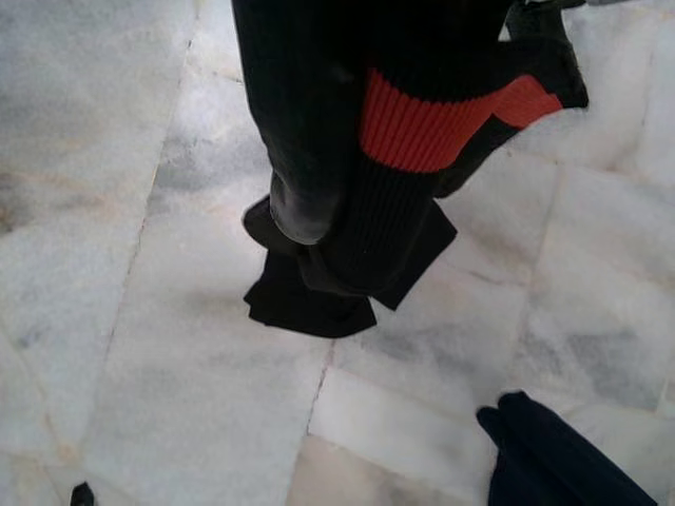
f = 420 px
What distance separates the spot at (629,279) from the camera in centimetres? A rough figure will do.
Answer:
65 centimetres.
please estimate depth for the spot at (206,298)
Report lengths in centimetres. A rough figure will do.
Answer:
60 centimetres or so.
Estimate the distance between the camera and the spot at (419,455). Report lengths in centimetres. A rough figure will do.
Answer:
Depth: 63 centimetres.
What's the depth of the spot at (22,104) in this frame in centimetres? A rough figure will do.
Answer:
Maybe 58 centimetres.
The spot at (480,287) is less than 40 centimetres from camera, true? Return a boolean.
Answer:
False
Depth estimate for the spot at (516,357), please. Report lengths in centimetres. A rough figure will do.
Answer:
Its depth is about 63 centimetres.
